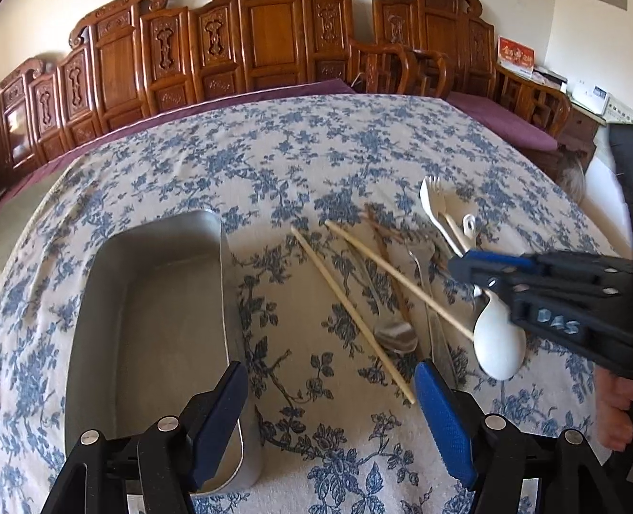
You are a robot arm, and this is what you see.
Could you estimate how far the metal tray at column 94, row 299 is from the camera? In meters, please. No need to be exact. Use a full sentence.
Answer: The estimated depth of the metal tray at column 94, row 299 from the camera is 0.18 meters.
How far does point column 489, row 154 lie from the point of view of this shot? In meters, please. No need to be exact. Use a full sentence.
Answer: The estimated depth of point column 489, row 154 from the camera is 0.44 meters.
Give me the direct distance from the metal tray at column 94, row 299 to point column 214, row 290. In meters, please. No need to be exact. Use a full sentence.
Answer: Point column 214, row 290 lies at a distance from the metal tray at column 94, row 299 of about 0.11 meters.
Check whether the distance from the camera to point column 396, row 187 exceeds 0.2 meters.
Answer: yes
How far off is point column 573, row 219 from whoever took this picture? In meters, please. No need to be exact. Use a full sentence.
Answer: From where the picture was taken, point column 573, row 219 is about 0.32 meters away.
